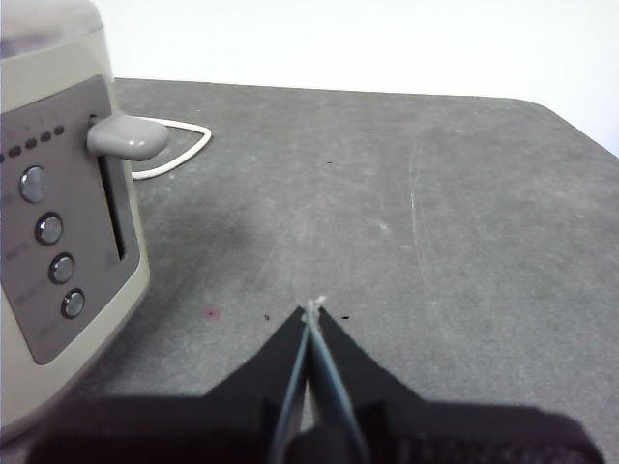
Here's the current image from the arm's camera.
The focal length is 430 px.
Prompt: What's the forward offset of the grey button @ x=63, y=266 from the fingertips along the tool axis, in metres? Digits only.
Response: 0.057

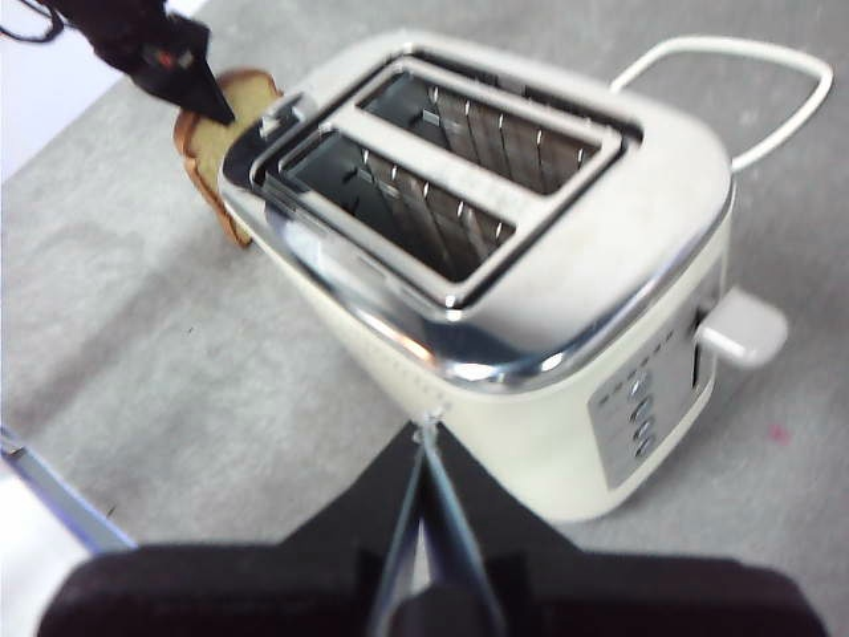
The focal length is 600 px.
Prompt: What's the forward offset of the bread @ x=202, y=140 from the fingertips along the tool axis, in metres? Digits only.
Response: 0.404

